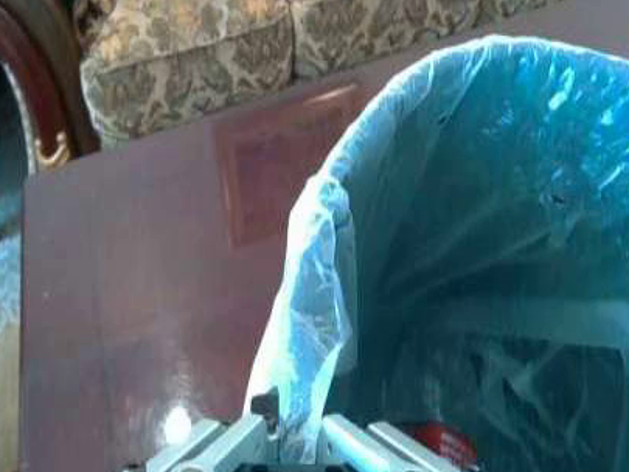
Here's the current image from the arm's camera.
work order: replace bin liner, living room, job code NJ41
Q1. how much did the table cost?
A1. can't tell what it cost from a photo.

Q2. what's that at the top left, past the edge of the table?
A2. a floral patterned sofa

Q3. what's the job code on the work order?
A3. the job code is NJ41.

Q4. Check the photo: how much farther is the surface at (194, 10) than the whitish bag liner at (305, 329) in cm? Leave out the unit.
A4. 98.6

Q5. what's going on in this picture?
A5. a gripper is reaching toward the edge of a bin lined with a translucent plastic bag, on a shiny reddish-brown table with a floral patterned sofa behind it.

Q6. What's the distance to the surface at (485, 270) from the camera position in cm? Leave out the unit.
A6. 32.5

